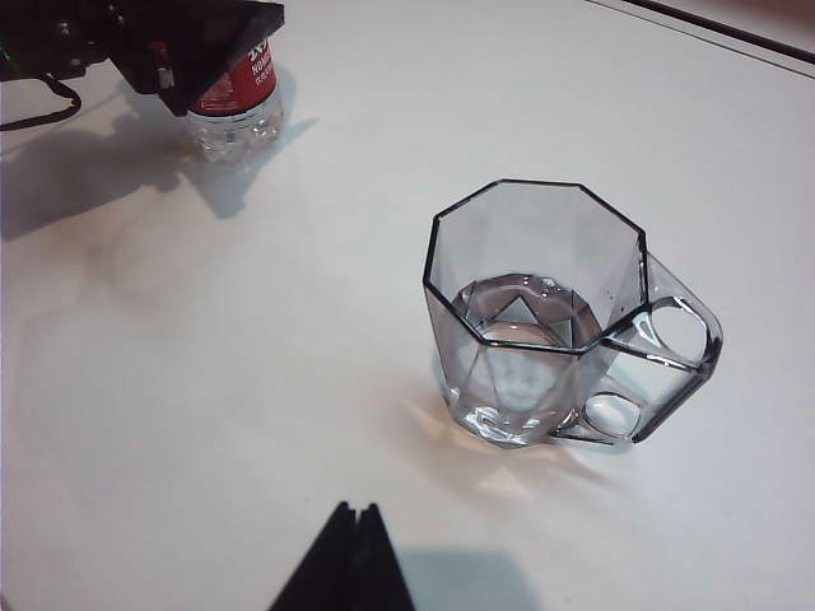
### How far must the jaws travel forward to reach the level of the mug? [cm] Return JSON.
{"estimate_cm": 17.2}

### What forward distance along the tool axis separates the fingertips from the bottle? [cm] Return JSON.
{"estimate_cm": 30.7}

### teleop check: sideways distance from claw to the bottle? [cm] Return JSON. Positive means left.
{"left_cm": 11.0}

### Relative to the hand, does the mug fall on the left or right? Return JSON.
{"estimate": "right"}

